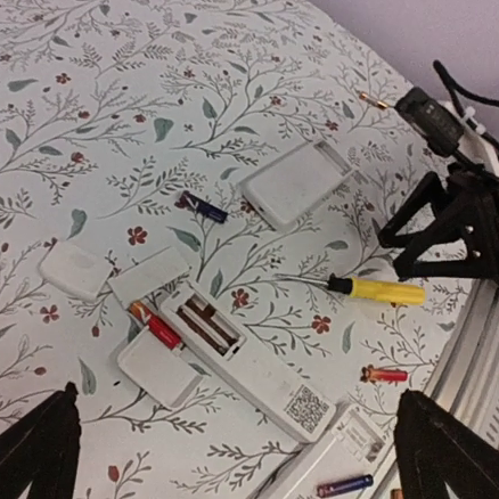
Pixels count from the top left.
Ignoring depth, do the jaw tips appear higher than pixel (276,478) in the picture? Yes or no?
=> Yes.
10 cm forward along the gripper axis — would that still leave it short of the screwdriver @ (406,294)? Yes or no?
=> yes
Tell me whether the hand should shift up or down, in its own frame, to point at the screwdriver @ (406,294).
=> Shift down.
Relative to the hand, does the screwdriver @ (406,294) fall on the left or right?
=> Hmm, right.
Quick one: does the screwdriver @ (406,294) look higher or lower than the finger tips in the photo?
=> The screwdriver @ (406,294) is higher in the photo.
